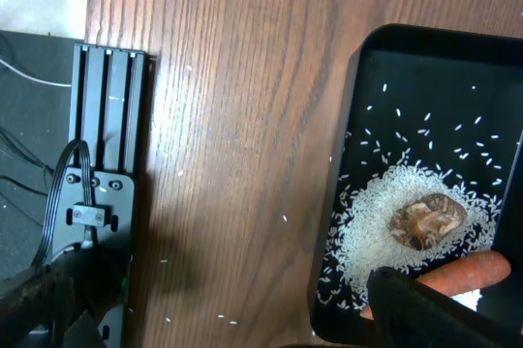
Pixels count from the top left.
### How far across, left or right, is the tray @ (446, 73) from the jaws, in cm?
About 19.5 centimeters to the right, I think.

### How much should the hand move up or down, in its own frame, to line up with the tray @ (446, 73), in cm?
Shift 3.2 centimeters up.

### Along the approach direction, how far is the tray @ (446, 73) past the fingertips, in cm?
21.0 centimeters in the pointing direction.

